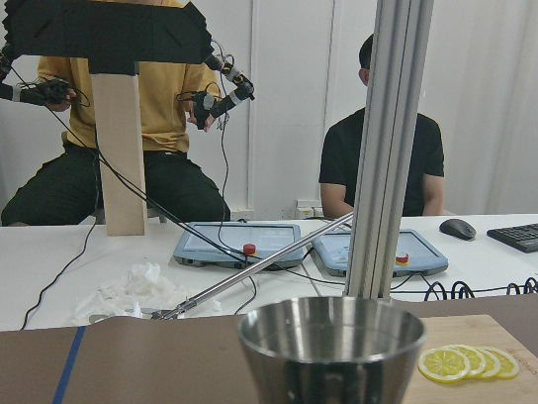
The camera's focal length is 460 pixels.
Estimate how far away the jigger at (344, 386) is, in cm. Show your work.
Real size: about 7.9 cm
Edge pixels: (256, 386), (405, 386)
Size in the image = 405 - 256 = 149 px
Depth = focal length * real size / size in the image = 460 * 7.9 / 149 = 24.4 cm
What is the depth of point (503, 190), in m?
2.52
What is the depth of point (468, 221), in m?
1.46
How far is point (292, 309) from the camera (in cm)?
29.6
